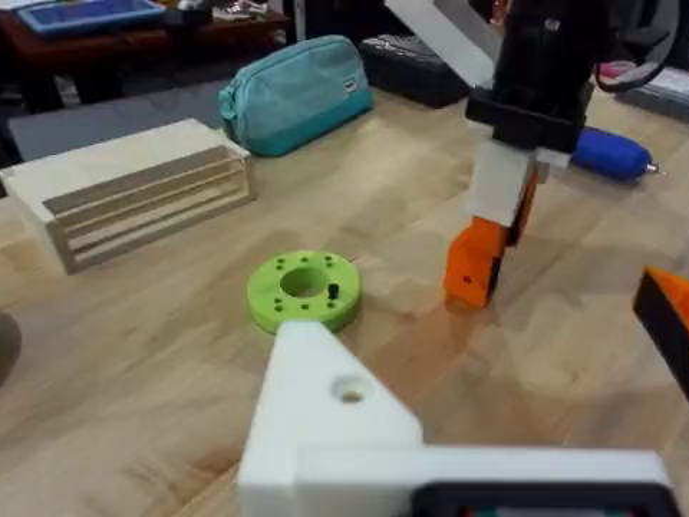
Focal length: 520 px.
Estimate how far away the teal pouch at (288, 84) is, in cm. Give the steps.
True size ≈ 10.6 cm
Endpoints: (273, 54), (315, 138)
Apparent size = √((315 - 273)² + (138 - 54)²) = 94 px
Depth = focal length · true size / apparent size = 520 · 10.6 / 94 = 58.6 cm
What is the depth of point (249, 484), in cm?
9.4
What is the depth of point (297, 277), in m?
0.421
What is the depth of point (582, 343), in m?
0.400
